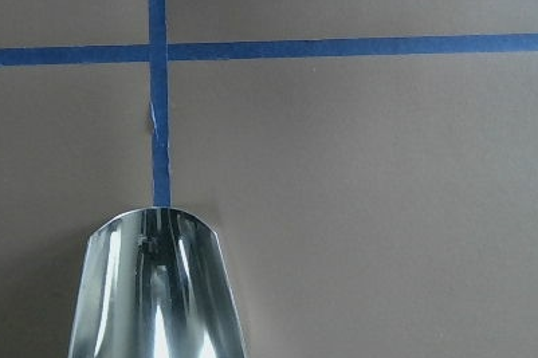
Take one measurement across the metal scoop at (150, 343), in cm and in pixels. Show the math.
Physical span ~ 9.3 cm
Endpoints: (70, 343), (243, 343)
Span in the image = 243 - 70 = 173 px
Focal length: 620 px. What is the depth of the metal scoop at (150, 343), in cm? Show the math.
Depth = focal length * physical span / span in the image = 620 * 9.3 / 173 = 33.3 cm
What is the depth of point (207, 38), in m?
0.359
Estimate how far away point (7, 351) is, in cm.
36.0
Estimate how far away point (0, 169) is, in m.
0.358
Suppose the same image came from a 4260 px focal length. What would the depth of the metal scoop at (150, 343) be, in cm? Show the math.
Depth = focal length * physical span / span in the image = 4260 * 9.3 / 173 = 229.0 cm
